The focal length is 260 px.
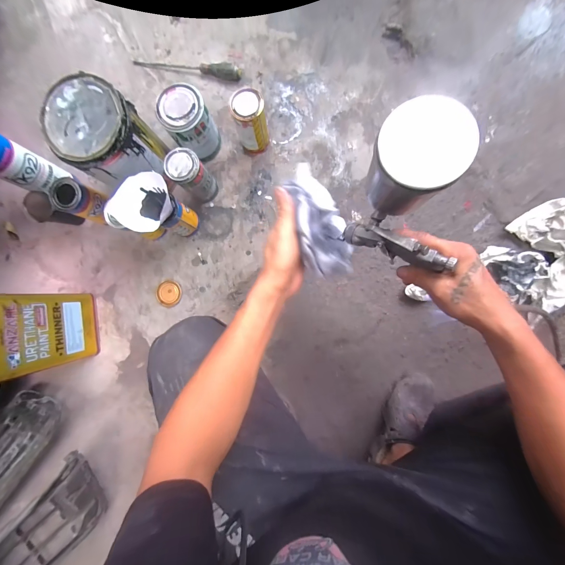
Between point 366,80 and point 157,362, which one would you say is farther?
point 366,80

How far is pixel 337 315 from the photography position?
0.663 meters

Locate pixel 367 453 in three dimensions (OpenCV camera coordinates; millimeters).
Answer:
(206, 415, 638)

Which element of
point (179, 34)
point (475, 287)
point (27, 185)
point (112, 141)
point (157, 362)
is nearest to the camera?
point (475, 287)

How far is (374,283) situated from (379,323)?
0.102 m

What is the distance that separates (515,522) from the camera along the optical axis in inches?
12.79

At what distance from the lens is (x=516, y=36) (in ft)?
2.083

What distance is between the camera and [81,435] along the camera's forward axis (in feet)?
2.311

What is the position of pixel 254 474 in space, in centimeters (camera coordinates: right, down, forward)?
(-3.8, 26.4, 36.1)

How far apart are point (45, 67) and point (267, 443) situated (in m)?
1.094

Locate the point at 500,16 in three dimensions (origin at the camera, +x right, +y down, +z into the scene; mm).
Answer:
(521, -637, 630)

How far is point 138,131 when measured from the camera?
0.516 m

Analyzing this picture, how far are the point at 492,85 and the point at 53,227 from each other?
1.158 meters

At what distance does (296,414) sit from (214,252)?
45.2 cm

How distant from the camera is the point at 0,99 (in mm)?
715

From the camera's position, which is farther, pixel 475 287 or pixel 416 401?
pixel 416 401

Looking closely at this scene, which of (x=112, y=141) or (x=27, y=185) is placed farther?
(x=27, y=185)

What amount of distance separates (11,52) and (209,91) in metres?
0.575

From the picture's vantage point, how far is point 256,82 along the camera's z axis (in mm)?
677

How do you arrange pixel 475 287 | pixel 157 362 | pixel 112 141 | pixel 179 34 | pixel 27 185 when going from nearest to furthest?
pixel 475 287
pixel 157 362
pixel 112 141
pixel 27 185
pixel 179 34

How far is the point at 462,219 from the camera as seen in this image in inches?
25.08

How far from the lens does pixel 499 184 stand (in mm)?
614

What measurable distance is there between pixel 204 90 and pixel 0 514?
1.200 m
